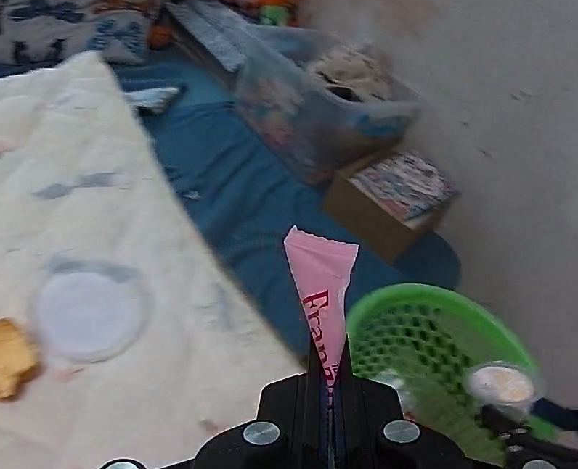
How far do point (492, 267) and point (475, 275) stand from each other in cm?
5.7

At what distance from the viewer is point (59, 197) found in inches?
14.81

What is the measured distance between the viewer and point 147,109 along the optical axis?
1063 mm

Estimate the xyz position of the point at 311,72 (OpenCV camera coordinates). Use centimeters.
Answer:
(5.1, -38.7, 102.2)

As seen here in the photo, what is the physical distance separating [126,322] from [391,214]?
0.682 meters

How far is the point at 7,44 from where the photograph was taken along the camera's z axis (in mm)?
1092

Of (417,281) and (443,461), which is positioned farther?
(417,281)

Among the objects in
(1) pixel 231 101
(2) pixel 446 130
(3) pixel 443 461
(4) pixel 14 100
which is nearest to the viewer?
(3) pixel 443 461

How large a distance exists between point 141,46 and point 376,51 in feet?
2.438

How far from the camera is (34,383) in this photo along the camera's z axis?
0.825 ft

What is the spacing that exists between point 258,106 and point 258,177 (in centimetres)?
21.4

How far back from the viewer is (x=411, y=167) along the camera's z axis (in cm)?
106.1

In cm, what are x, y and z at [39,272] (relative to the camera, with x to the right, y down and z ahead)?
(-19.8, 3.0, 31.4)

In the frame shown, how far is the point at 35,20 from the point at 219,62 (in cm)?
62.6

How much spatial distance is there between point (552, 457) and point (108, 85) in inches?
22.88

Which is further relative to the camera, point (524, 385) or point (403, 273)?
point (403, 273)

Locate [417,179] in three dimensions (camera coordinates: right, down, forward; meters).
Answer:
(0.305, -0.132, 1.034)

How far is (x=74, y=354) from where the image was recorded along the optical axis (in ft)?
0.913

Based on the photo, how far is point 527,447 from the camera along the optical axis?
9.50 inches

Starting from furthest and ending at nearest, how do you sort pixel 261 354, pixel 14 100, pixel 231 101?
1. pixel 231 101
2. pixel 14 100
3. pixel 261 354

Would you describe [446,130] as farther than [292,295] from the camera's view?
Yes

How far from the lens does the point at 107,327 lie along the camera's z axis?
304 millimetres

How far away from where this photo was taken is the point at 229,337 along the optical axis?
13.09 inches
